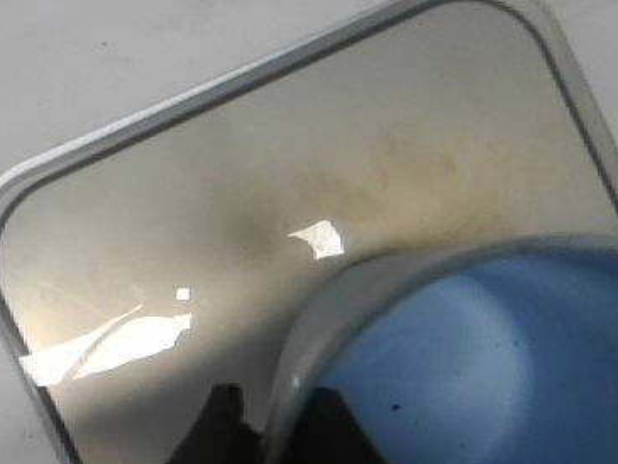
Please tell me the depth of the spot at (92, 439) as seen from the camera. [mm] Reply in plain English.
The camera sees the spot at (92, 439) at a depth of 177 millimetres.
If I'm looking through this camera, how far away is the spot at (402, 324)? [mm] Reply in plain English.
The spot at (402, 324) has a depth from the camera of 193 millimetres.
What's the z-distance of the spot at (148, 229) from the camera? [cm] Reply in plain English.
From the viewpoint of this photo, the spot at (148, 229) is 17.9 centimetres away.
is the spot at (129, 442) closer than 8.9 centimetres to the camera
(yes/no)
no
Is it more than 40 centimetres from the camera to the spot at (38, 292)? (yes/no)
no
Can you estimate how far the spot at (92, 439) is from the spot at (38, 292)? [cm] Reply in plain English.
As the crow flies, the spot at (38, 292) to the spot at (92, 439) is 3.4 centimetres.
